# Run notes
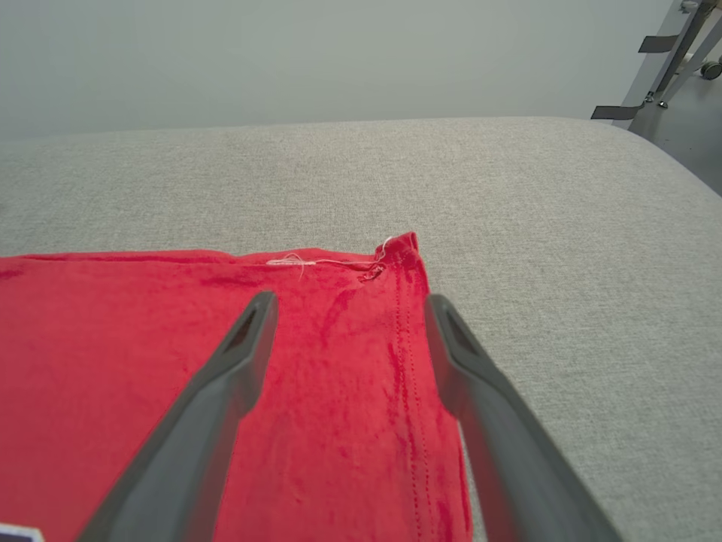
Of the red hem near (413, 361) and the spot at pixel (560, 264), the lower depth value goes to the red hem near (413, 361).
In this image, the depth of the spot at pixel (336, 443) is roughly 5.4 inches.
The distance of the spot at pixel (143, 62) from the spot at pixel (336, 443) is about 20.6 inches.
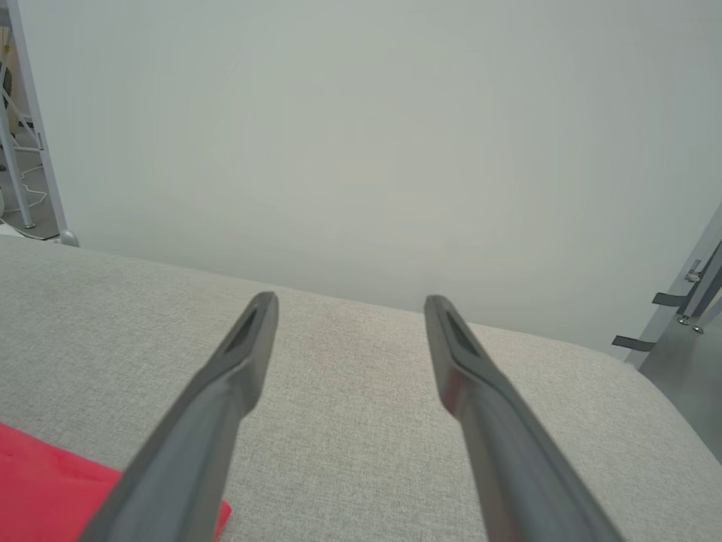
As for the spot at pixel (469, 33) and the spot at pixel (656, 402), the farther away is the spot at pixel (469, 33).
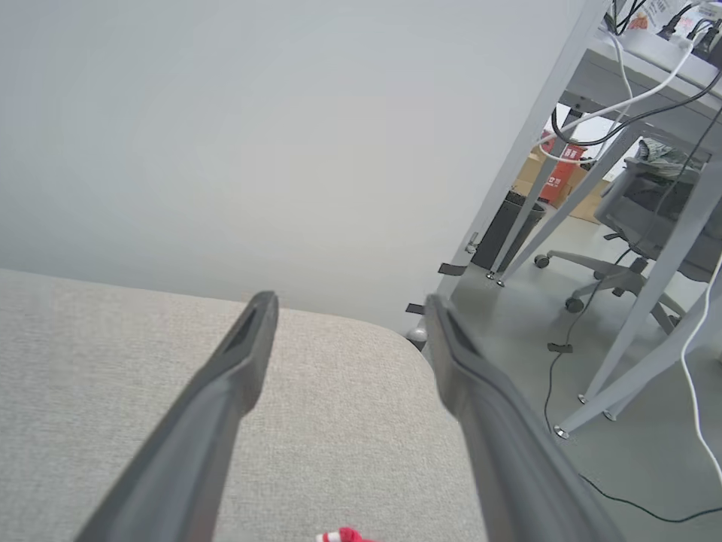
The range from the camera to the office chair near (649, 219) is 49.9 inches.
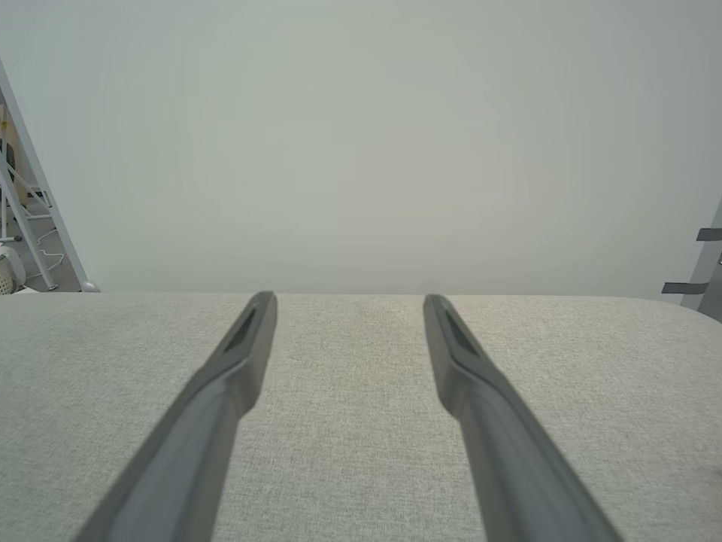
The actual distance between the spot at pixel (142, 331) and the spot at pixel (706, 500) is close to 18.2 inches.
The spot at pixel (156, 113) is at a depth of 22.2 inches.
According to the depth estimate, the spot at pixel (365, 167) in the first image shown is 10.4 inches from the camera.
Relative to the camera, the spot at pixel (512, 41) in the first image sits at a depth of 17.4 inches.
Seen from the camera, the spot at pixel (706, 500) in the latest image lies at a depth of 8.4 inches.
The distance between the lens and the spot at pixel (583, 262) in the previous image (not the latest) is 66.9 inches.
